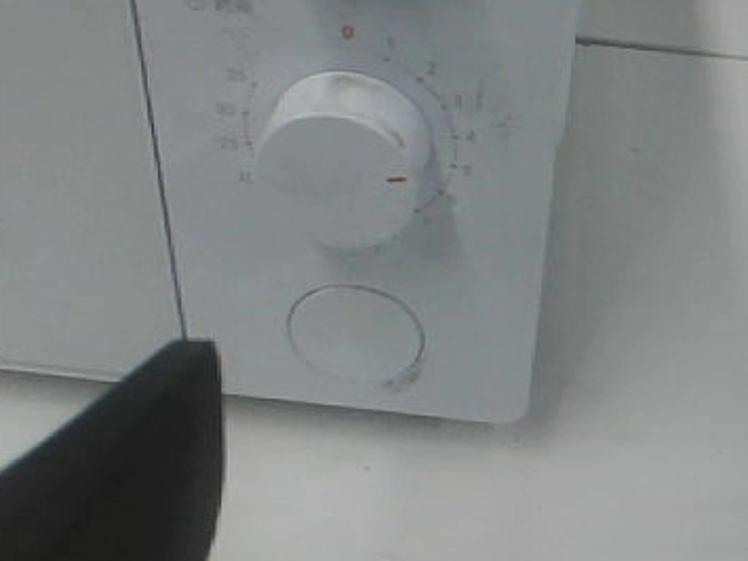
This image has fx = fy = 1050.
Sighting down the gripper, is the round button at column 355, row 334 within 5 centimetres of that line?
no
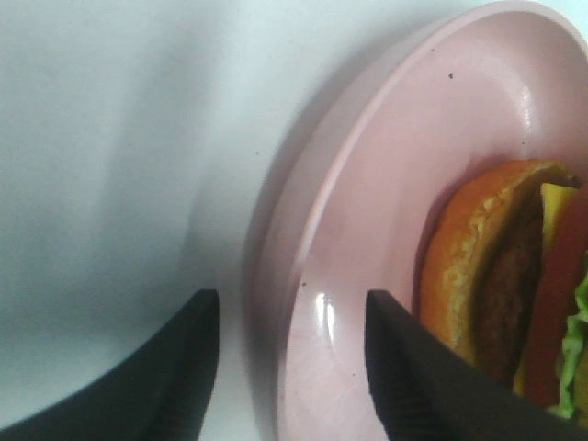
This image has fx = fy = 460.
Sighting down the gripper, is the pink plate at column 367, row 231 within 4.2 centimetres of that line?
yes
